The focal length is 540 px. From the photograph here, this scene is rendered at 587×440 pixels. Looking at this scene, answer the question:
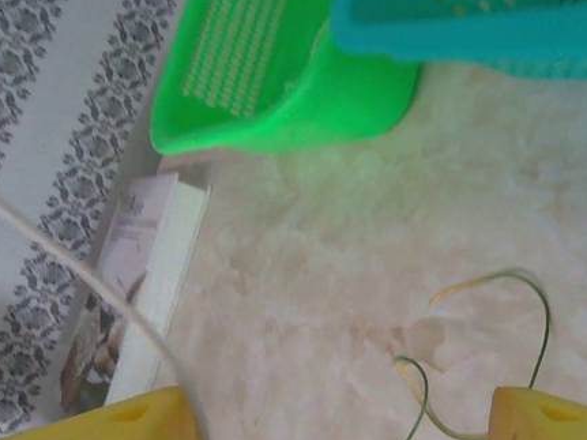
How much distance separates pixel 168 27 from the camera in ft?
2.661

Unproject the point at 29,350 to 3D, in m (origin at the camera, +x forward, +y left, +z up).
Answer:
(0.722, 0.339, -0.168)

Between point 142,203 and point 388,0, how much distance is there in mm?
425

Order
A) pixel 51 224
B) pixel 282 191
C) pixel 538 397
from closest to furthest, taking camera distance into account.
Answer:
pixel 538 397 < pixel 282 191 < pixel 51 224

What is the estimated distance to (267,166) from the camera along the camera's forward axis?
0.492 m

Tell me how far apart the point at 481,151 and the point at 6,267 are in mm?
630

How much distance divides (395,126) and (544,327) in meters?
0.176

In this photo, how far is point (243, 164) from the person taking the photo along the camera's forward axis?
53.4 centimetres

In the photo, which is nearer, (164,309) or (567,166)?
(567,166)

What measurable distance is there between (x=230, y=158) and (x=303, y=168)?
14.1 cm

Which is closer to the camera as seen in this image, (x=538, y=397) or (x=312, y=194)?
(x=538, y=397)

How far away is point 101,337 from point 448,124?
1.419ft

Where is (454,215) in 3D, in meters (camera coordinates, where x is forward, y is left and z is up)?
(0.296, -0.091, 0.002)

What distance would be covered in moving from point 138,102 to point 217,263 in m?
0.380

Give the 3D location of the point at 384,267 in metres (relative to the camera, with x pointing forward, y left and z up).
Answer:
(0.330, -0.057, -0.029)

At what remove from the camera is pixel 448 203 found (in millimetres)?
302

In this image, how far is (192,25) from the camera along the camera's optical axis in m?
0.493

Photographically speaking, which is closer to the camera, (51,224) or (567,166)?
(567,166)

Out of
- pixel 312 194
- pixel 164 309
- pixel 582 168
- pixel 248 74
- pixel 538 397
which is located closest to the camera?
pixel 538 397

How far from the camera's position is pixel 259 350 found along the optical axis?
1.350 feet

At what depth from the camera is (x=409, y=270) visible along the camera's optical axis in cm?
31.2

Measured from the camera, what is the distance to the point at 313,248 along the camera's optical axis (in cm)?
39.5

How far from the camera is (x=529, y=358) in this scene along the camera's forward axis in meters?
0.235
